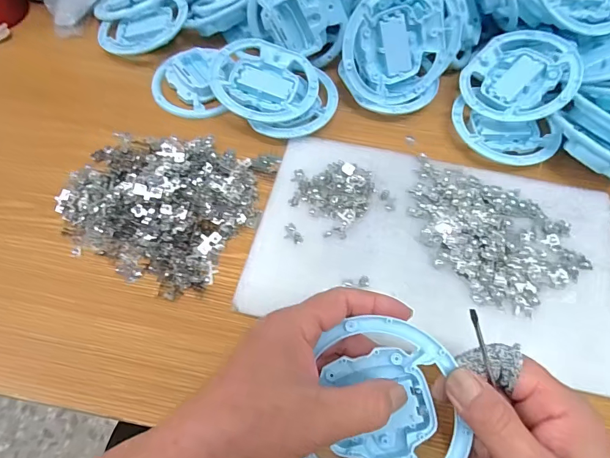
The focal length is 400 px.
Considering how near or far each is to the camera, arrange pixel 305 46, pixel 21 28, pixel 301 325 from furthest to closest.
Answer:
1. pixel 21 28
2. pixel 305 46
3. pixel 301 325

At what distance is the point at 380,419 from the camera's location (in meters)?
0.202

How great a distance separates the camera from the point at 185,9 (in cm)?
45.7

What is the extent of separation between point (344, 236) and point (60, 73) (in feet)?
1.703

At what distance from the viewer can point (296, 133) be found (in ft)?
1.284

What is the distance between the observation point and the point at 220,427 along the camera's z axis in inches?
7.38

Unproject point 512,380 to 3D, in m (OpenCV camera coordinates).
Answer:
(0.115, 0.084, 0.221)

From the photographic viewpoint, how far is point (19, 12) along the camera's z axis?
514 mm

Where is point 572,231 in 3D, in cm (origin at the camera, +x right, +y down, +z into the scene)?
(23.9, 0.2, 35.6)

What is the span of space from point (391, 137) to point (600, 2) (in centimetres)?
24.5

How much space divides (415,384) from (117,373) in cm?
21.1

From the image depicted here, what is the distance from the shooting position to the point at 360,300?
0.791 feet

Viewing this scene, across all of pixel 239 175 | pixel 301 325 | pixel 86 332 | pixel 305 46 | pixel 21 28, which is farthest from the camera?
pixel 21 28

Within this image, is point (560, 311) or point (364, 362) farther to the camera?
point (560, 311)

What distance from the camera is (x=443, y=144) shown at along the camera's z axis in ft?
1.388

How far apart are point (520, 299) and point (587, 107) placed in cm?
20.8

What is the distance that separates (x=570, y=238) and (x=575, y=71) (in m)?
0.162

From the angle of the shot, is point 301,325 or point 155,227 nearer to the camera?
point 301,325

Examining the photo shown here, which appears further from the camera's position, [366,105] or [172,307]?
[366,105]

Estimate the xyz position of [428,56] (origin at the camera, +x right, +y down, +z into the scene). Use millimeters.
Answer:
(125, -175, 403)

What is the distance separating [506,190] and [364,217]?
0.460ft

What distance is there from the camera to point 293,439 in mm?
189

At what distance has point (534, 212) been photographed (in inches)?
14.30
